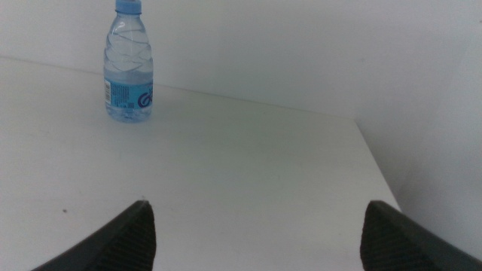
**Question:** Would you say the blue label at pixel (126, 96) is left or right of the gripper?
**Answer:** left

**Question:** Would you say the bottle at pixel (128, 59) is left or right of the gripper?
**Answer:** left

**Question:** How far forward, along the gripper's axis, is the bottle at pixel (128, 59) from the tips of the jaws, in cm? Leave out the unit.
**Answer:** 36.5

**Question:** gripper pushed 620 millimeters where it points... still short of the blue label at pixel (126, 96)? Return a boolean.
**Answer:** false

